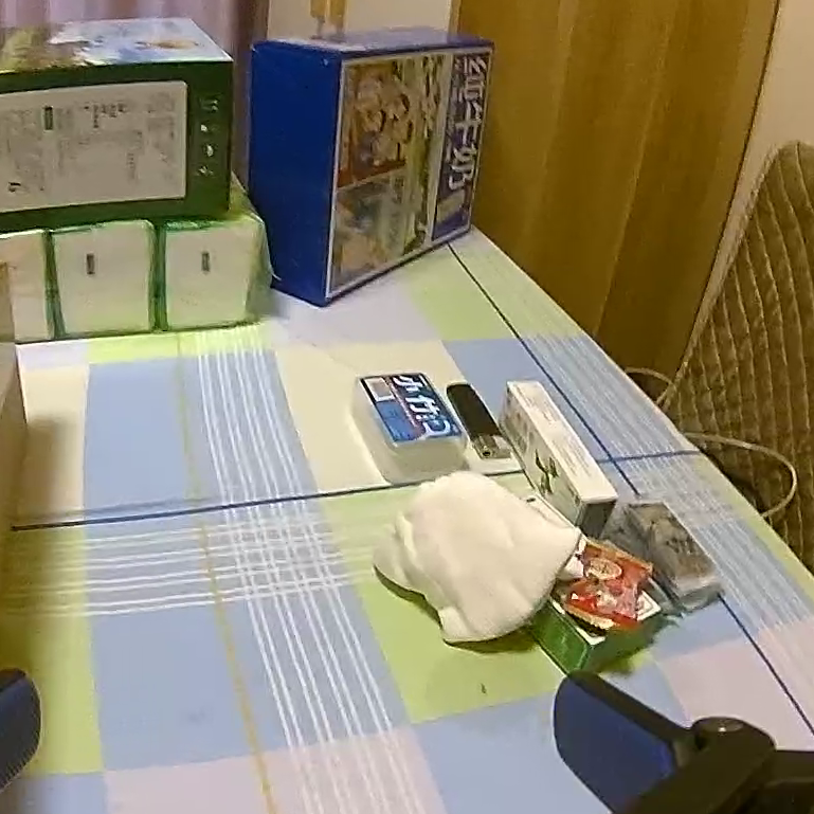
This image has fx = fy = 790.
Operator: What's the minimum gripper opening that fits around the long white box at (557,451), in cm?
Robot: Around 4.6 cm, I'd say.
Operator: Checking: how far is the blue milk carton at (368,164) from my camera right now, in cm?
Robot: The depth is 64.6 cm.
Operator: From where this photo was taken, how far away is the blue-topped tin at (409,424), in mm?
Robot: It's 513 mm away.
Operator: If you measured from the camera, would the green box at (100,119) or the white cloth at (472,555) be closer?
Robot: I'd say the white cloth.
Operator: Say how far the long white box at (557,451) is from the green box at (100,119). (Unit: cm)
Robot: Best guess: 39.8 cm.
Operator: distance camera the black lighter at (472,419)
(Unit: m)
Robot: About 0.564 m from the camera.
